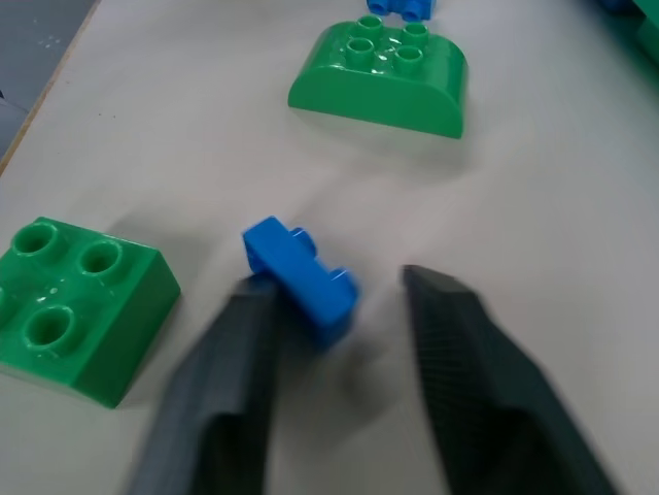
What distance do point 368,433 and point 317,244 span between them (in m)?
0.049

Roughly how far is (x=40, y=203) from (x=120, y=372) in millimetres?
62

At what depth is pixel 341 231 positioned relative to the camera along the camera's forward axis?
4.48 inches

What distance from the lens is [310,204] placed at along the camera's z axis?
4.70 inches

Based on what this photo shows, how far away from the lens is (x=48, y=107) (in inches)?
5.56

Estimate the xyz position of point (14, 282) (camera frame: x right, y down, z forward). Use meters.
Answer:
(-0.064, 0.007, 0.083)

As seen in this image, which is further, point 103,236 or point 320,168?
point 320,168

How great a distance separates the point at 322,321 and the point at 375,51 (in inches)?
3.75

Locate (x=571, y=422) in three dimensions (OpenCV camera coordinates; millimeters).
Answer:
(38, 27, 62)

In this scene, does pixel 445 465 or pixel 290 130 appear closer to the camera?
pixel 445 465

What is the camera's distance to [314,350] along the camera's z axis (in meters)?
0.095

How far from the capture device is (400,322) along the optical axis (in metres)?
0.098

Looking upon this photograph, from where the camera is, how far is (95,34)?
0.552 feet

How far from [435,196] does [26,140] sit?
0.132 m

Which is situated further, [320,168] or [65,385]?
[320,168]

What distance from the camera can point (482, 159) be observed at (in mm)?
131

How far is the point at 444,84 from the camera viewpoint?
0.414ft

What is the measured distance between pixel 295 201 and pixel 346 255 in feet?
0.079

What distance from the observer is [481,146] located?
13.4cm

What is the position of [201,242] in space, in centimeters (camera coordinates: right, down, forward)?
(-3.3, -0.1, 11.1)
